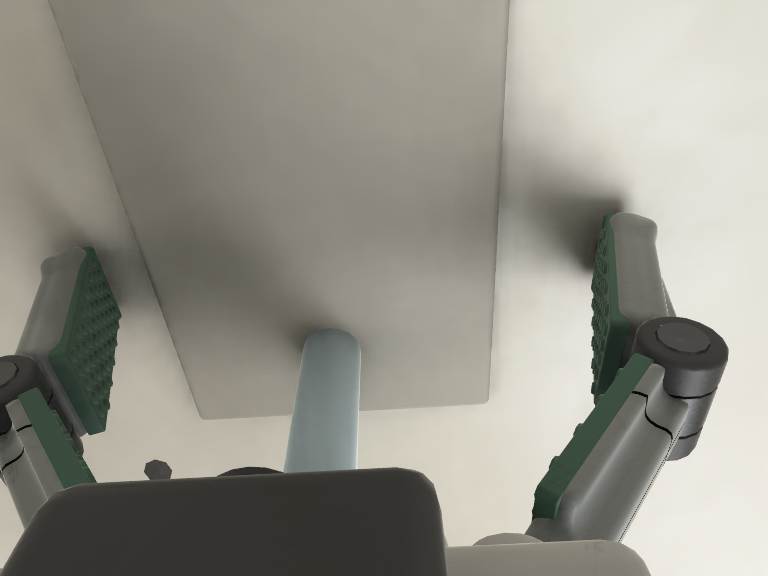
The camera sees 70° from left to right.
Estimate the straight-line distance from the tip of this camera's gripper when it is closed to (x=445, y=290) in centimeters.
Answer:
2.9

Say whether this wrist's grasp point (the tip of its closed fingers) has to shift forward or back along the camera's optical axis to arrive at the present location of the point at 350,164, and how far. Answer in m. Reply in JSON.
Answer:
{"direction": "back", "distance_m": 0.019}

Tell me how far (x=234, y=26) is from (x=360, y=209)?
0.05 meters

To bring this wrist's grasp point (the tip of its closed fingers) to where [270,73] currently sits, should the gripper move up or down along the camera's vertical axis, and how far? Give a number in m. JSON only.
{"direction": "up", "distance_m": 0.043}

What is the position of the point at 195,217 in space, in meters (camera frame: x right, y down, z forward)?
(-0.050, -0.019, 0.146)

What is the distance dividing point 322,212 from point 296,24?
46mm

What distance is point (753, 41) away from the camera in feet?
0.42

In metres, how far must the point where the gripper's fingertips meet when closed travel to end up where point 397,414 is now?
0.07

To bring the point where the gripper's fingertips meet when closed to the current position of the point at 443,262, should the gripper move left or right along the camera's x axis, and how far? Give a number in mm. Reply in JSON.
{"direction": "right", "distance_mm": 27}

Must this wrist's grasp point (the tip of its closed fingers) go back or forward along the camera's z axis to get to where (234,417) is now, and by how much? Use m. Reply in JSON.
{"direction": "forward", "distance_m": 0.031}

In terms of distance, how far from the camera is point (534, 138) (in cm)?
14.1

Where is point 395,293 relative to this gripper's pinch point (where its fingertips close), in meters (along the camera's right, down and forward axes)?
(0.013, 0.008, 0.003)

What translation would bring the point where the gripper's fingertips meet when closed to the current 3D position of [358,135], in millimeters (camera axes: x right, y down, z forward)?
(4, -31, -23)

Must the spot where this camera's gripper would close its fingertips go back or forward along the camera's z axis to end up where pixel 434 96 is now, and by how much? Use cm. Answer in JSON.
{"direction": "back", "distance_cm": 2.8}

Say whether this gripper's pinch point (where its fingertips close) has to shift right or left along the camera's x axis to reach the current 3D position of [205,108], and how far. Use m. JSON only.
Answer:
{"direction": "left", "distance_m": 0.032}

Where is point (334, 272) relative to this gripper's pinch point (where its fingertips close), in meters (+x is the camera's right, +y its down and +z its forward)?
(-0.004, 0.002, -0.001)

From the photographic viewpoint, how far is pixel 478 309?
164 millimetres

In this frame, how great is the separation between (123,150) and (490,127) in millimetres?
90

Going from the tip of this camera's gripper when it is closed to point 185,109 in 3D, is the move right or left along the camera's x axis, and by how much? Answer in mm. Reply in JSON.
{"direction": "left", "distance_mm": 37}

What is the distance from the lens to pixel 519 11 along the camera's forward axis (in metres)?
0.12
